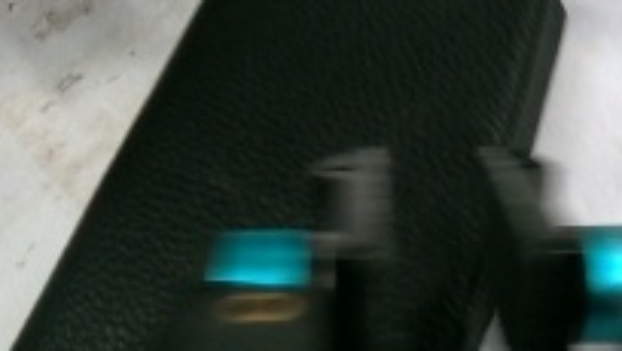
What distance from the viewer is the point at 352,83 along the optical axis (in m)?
0.145

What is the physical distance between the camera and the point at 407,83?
141mm

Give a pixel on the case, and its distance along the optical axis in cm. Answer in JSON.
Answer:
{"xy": [343, 71], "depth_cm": 14.8}

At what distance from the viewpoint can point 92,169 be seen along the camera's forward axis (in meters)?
0.187

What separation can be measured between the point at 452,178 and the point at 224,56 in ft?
0.227

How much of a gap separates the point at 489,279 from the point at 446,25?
0.069 meters

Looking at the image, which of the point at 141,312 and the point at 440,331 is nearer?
the point at 440,331

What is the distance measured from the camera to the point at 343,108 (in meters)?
0.142

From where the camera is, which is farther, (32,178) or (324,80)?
(32,178)

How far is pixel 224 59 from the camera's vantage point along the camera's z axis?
0.163 metres

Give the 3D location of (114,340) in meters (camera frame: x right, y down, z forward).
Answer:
(-0.036, 0.031, 0.124)

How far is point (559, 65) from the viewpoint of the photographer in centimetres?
16.0

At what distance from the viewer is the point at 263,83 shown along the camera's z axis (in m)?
0.154

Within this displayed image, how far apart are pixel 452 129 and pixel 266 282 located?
65 mm

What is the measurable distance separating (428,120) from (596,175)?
0.041 meters

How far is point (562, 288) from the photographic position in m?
0.077

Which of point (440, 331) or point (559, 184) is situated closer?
point (440, 331)

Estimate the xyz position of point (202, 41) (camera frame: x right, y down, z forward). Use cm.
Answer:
(-2.6, -3.2, 16.9)
